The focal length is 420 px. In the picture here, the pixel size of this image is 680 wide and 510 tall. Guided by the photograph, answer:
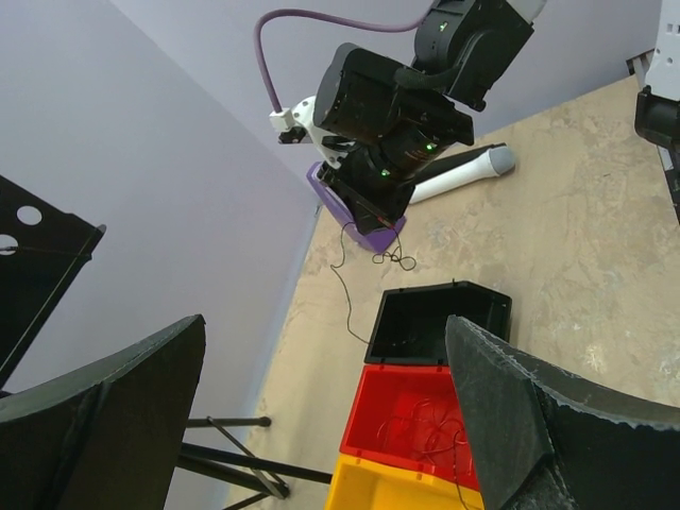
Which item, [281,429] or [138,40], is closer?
[281,429]

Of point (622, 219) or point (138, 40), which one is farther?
point (138, 40)

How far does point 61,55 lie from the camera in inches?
28.29

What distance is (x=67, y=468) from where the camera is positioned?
0.242 ft

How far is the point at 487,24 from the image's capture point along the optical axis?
301mm

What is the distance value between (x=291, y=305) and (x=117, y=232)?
14.82 inches

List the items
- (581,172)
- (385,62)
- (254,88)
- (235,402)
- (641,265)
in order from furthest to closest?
(254,88) > (235,402) > (581,172) > (641,265) > (385,62)

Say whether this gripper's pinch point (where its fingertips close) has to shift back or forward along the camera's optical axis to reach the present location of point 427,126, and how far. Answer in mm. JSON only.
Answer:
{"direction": "forward", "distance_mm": 192}

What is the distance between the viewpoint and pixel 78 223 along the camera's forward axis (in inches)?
18.77

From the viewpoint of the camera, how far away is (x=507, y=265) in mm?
619

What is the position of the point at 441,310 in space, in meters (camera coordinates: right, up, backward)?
(0.141, -0.078, -0.618)

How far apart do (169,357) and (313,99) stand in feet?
1.115

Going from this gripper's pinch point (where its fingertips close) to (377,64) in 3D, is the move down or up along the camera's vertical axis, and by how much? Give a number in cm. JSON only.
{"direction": "up", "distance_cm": 17.3}

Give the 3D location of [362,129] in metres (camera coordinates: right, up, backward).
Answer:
(0.013, 0.103, -0.331)

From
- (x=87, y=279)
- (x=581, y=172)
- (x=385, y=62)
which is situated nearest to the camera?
(x=385, y=62)

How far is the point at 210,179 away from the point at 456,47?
0.698 metres

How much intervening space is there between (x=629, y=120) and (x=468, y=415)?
2.255 feet

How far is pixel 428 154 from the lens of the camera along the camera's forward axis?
0.357 meters

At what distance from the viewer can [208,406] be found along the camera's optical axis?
0.777 metres

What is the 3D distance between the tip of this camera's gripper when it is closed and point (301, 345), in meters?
0.697

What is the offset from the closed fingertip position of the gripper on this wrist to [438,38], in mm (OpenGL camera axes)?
(79, 195, -170)

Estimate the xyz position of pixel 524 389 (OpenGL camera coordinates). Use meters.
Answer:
(0.037, -0.027, -0.086)

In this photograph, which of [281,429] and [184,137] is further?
[184,137]

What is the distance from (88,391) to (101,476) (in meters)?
0.018

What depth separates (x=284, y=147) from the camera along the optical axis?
3.366 ft

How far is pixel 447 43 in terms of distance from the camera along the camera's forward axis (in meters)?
0.306

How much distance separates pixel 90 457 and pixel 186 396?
4.9cm
